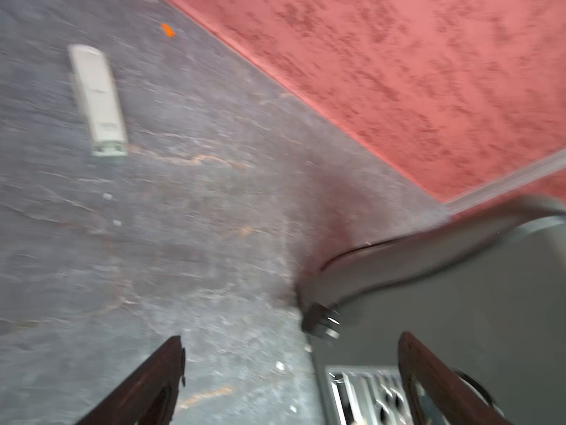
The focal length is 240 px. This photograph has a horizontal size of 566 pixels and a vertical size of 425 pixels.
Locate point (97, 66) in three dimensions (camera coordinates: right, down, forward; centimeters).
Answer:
(-19.1, -14.1, 25.2)

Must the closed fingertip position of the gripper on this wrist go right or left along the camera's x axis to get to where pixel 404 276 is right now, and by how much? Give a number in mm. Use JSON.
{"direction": "right", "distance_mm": 98}

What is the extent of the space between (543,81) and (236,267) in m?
0.730

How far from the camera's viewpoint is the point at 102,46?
319mm

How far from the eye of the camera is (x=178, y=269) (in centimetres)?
26.5

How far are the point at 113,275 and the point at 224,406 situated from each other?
16.1cm

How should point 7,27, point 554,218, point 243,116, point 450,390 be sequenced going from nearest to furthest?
point 450,390 → point 554,218 → point 7,27 → point 243,116

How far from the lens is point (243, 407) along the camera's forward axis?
0.247 metres

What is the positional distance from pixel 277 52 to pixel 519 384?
575 mm

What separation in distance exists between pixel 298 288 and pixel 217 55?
1.353 ft

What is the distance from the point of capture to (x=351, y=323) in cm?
24.5

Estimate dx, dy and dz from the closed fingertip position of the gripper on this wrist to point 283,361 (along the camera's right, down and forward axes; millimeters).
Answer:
(-3, 118, 194)

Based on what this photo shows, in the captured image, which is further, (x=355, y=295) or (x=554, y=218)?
(x=355, y=295)

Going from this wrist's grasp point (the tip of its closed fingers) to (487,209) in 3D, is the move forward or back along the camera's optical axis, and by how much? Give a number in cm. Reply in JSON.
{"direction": "forward", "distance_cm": 6.7}

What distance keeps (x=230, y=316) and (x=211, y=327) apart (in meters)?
0.023

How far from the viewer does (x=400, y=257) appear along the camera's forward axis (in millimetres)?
204

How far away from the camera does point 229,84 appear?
43.1cm

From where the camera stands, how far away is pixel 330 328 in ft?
0.809

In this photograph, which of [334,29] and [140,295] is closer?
[140,295]

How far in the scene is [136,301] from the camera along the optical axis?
23.3 cm

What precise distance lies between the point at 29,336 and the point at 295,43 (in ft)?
1.819

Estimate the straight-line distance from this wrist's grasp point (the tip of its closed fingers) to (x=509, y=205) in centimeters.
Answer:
16.5

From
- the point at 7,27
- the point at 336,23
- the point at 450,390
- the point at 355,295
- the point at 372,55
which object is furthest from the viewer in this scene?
the point at 372,55

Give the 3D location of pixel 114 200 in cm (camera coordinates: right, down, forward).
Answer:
(-17.7, -1.2, 25.6)

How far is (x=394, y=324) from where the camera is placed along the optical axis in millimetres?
210

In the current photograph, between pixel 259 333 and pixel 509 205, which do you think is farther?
pixel 259 333

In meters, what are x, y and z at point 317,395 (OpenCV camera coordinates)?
(0.043, 0.213, 0.295)
